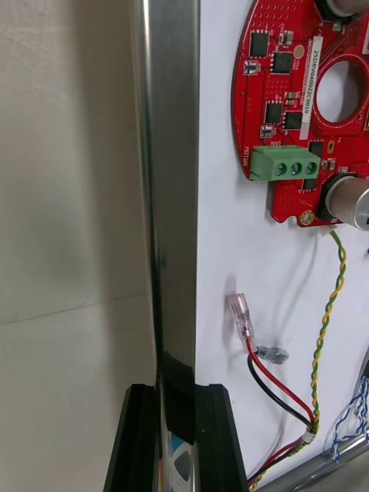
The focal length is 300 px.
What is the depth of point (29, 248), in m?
0.10
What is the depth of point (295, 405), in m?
0.21
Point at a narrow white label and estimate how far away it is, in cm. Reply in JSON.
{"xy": [317, 43], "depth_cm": 11.3}
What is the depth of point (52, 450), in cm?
14.4
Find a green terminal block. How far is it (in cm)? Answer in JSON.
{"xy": [284, 163], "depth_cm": 11.9}
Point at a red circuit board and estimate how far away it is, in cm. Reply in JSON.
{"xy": [347, 146], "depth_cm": 13.2}
